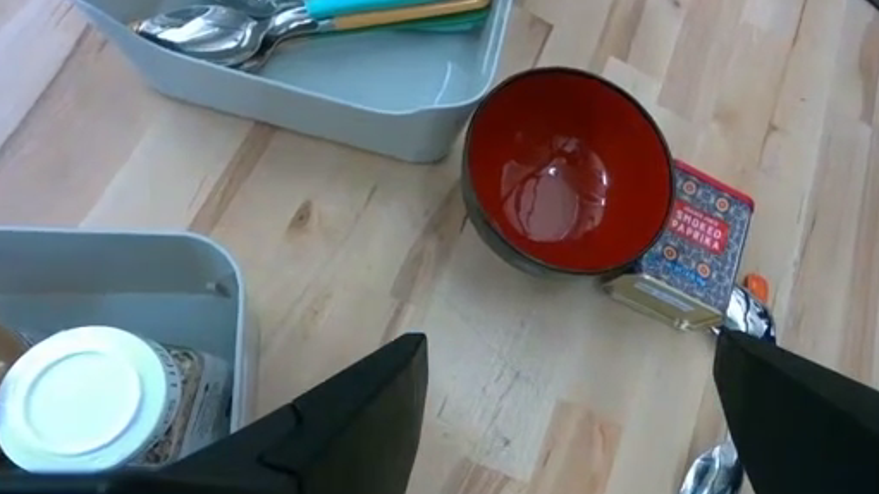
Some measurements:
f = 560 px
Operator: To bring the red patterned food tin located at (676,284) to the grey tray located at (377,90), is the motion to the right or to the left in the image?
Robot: left
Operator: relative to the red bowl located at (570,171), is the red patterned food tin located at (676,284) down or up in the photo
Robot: down
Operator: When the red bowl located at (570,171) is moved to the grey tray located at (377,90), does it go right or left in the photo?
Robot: left
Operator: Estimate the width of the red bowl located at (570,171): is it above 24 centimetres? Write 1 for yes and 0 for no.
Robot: 0
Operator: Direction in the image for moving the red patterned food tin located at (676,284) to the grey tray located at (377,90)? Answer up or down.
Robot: up
